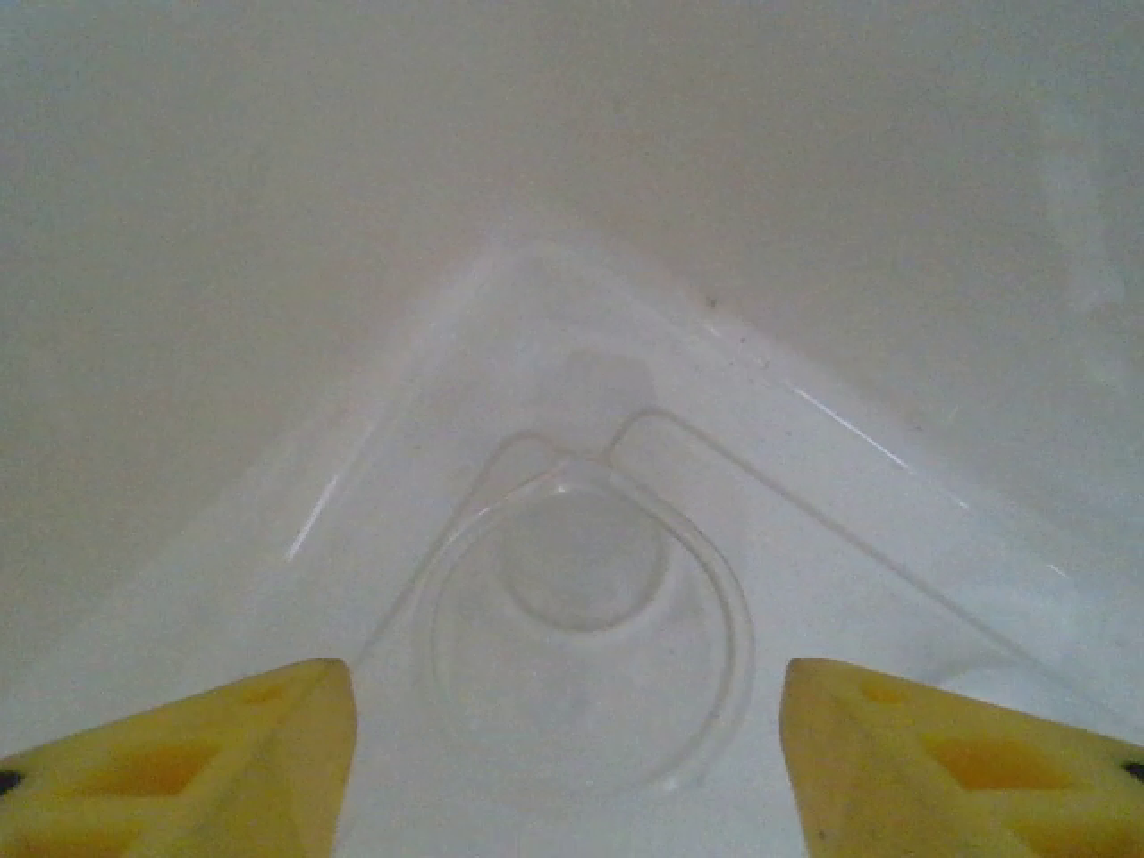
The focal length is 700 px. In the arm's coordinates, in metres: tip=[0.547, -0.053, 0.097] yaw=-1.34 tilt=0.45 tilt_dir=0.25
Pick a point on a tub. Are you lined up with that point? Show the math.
Tub: at (270, 269)
Going straight down, the gripper lands at: (569, 583)
Offset right in the image ~ -0.067 m
Offset up in the image ~ 0.072 m
Image right, in the arm's axes = (cos(yaw), sin(yaw)) = (cos(-1.34), sin(-1.34)) = (0.229, -0.973)
Image up, in the arm's axes = (-sin(yaw), cos(yaw)) = (0.973, 0.229)
Move = offset right * image right + offset up * image up = -0.067 * (0.229, -0.973) + 0.072 * (0.973, 0.229) = (0.055, 0.082) m
Target = tip + move = (0.547, -0.053) + (0.055, 0.082) = (0.602, 0.029) m
Length of the move = sqrt(0.055**2 + 0.082**2) = 0.099 m
Lined up (within 0.02 m)? 0.099 >= 0.02, so no
